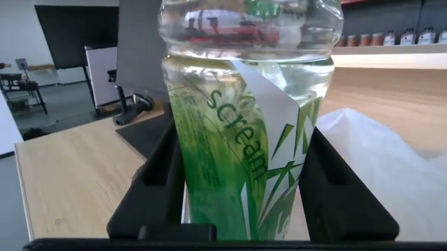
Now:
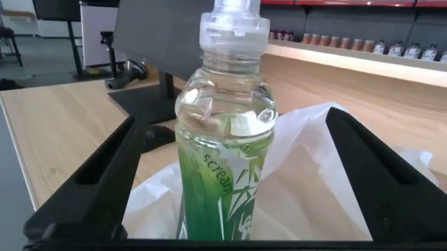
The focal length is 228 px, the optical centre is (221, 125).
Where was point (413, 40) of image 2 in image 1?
[425, 25]
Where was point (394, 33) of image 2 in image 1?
[402, 21]
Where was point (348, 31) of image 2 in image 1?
[352, 28]
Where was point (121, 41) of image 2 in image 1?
[124, 77]
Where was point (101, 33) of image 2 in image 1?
[108, 72]
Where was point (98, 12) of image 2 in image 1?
[103, 54]
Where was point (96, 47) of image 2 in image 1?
[105, 86]
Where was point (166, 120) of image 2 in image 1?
hidden
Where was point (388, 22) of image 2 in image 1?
[394, 12]
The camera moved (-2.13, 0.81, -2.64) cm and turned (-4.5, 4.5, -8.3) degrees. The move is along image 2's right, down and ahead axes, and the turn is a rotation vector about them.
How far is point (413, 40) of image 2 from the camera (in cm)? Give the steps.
Same point in image 1: (425, 25)
Lens distortion: small
Without the rotation = (425, 25) rotated by (4.5, -4.5, 8.3) degrees = (413, 39)
Shift in y = 39 - 40 = -1 px, too small to triangulate
Depth by eye ≈ 145.9 cm
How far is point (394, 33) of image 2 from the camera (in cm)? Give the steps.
Same point in image 1: (402, 21)
Lens distortion: small
Without the rotation = (402, 21) rotated by (4.5, -4.5, 8.3) degrees = (394, 31)
Shift in y = 31 - 33 = -2 px, too small to triangulate
Depth by eye ≈ 151.3 cm
